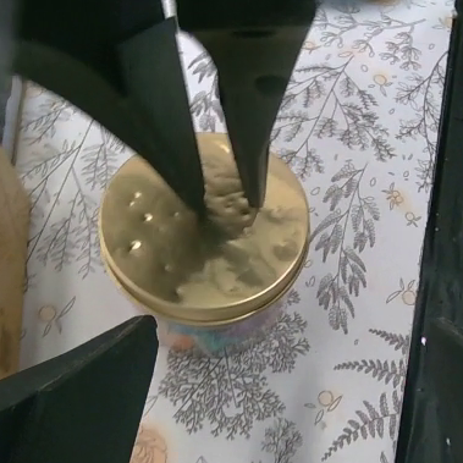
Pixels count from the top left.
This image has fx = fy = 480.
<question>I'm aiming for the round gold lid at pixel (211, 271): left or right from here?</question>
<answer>left</answer>
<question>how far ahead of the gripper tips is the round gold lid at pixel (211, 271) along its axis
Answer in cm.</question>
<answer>3.0</answer>
